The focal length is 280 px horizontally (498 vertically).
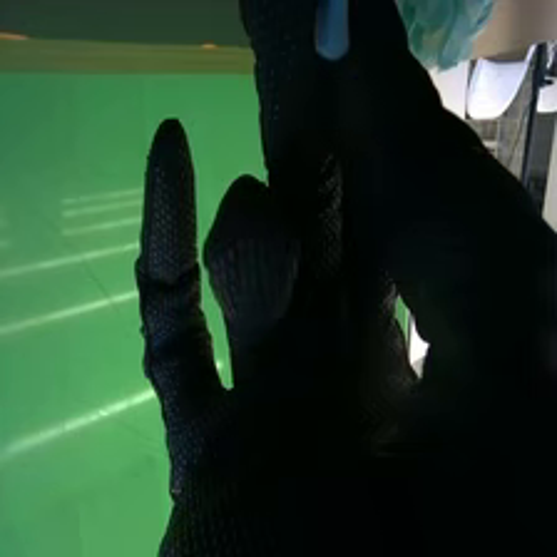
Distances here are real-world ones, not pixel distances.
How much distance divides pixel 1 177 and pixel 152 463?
1.710 feet

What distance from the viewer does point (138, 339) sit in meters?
0.739

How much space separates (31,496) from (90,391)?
198 mm

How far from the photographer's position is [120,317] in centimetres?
71.5

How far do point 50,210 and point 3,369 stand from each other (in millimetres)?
235

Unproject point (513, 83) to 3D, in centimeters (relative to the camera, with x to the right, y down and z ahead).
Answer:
(130.8, -61.1, 156.9)

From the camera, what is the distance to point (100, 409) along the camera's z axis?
72.6 centimetres

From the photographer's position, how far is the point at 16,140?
0.586 m

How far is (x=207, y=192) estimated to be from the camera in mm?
769

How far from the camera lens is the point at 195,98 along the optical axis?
73.2 cm

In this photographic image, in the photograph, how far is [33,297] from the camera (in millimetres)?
636

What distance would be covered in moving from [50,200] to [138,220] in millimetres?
175

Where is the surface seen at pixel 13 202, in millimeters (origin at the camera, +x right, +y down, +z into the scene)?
(-576, -89, 600)

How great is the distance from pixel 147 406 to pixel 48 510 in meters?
0.270

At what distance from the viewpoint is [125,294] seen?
2.337ft

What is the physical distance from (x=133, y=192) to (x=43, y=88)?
0.663 ft

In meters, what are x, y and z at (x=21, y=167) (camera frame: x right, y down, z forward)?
(-0.556, -0.130, 0.596)

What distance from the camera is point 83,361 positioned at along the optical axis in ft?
2.277
